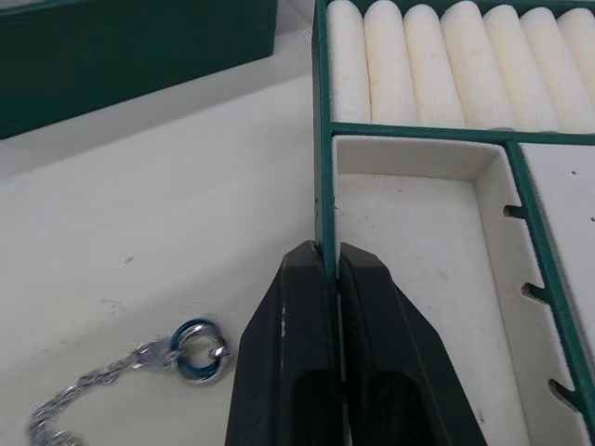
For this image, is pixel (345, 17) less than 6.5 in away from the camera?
Yes
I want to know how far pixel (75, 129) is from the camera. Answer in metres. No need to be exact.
About 0.19 m
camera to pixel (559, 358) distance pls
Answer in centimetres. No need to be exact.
About 8 cm
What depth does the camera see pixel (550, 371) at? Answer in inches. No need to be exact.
About 3 in
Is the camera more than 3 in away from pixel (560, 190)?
Yes
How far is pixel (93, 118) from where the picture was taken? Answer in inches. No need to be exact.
About 8 in
